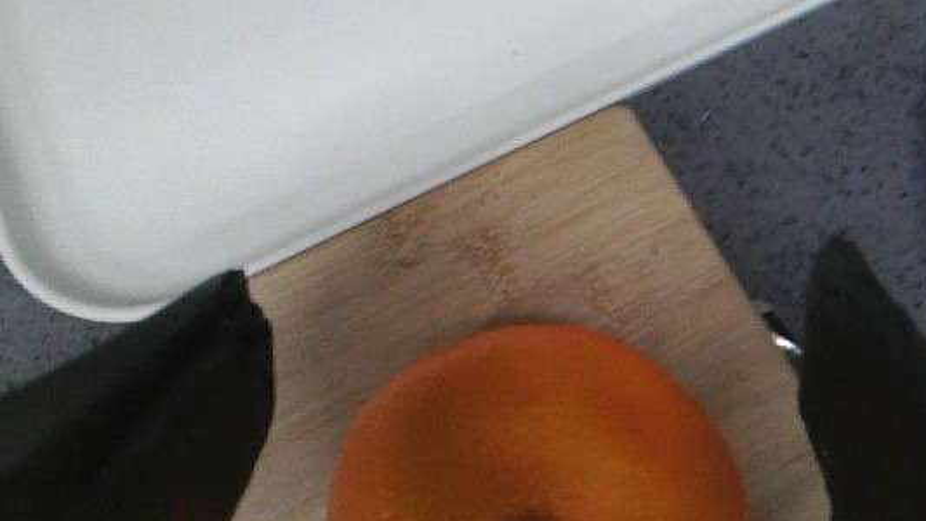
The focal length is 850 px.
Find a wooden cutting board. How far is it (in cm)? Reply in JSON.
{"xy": [577, 228], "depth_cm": 20.6}
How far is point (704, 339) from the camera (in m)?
0.199
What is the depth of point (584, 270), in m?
0.203
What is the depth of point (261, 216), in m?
0.215
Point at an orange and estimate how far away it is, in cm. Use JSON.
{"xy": [534, 466], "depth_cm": 13.9}
